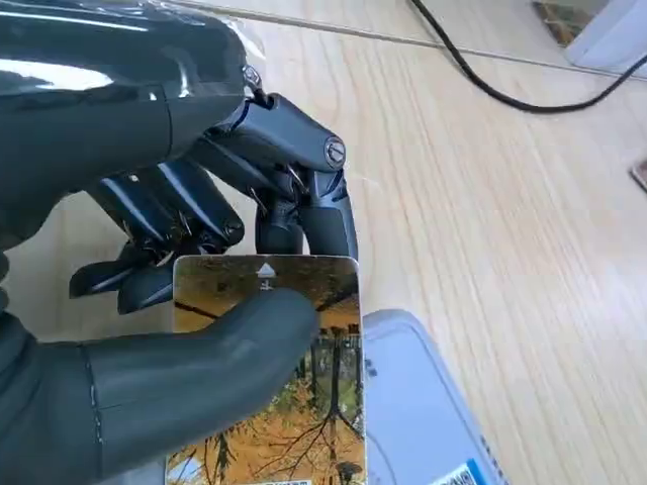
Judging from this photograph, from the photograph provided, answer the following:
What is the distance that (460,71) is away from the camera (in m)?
0.298

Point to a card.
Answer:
[286, 438]

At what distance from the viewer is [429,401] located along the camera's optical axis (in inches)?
5.83

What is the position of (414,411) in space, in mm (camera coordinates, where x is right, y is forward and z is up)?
(30, 145, -57)

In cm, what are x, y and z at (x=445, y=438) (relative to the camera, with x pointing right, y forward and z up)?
(4.0, 14.5, -6.5)

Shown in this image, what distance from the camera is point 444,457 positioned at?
14.1cm

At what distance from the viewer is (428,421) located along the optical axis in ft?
0.475

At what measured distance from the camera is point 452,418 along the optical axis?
14.8cm

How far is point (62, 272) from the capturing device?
0.500 ft

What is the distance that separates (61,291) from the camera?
0.490ft

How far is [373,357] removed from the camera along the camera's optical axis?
14.9cm
